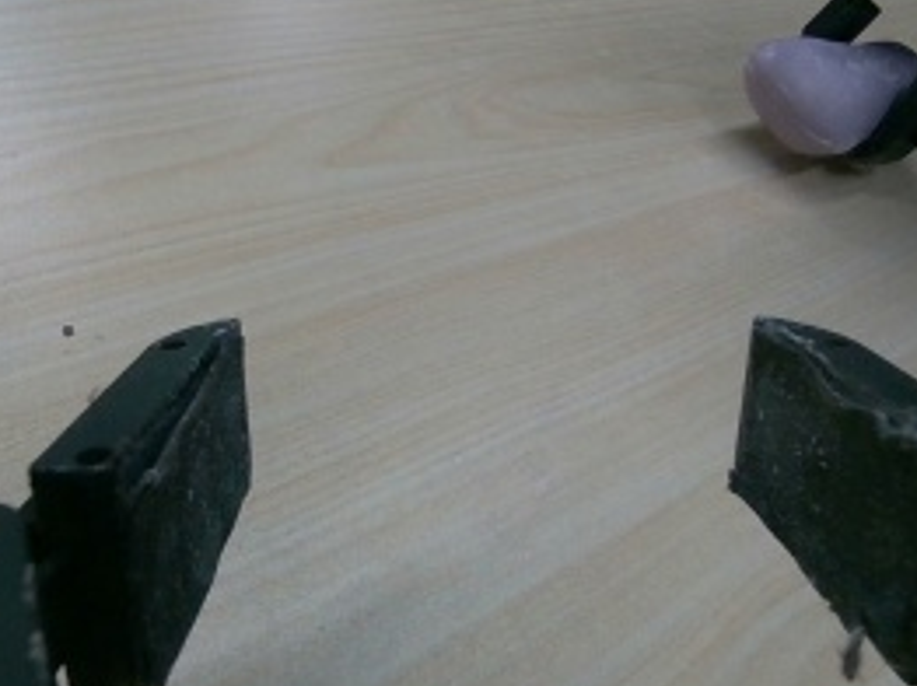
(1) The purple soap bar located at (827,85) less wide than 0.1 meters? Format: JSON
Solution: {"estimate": true}
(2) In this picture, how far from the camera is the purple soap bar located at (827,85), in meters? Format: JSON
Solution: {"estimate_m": 0.273}
